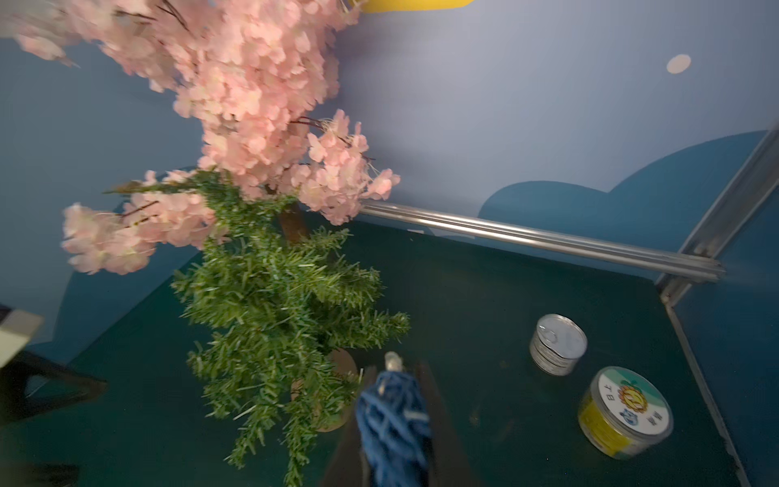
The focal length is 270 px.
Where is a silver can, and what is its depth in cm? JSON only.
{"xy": [558, 343], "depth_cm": 46.0}
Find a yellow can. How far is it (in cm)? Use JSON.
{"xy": [626, 420], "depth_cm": 35.0}
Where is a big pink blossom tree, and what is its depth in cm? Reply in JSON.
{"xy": [244, 59], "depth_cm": 34.5}
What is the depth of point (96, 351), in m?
0.592
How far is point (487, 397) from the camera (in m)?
0.464
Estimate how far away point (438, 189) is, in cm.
68.4
